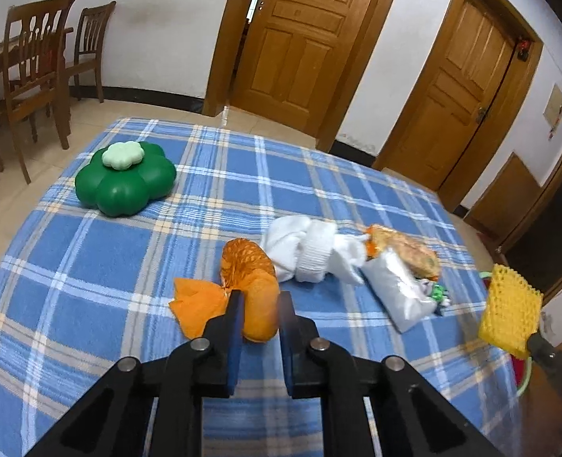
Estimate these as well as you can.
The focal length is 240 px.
Q: What is the depth value of the spot at pixel column 163, row 73?
A: 1.41m.
Q: Is it the spot at pixel column 311, row 100 or the spot at pixel column 276, row 226 that's farther from the camera?
A: The spot at pixel column 311, row 100.
Q: How far into the scene is the spot at pixel column 177, row 302, counting from the camera?
A: 0.13m.
Q: Can you tell how far the spot at pixel column 467, row 169 is from the camera?
A: 1.69m.
Q: What's the distance to the spot at pixel column 192, row 263 from the camera position?
A: 0.16m.
Q: the depth at the spot at pixel column 221, row 51?
A: 1.30m.
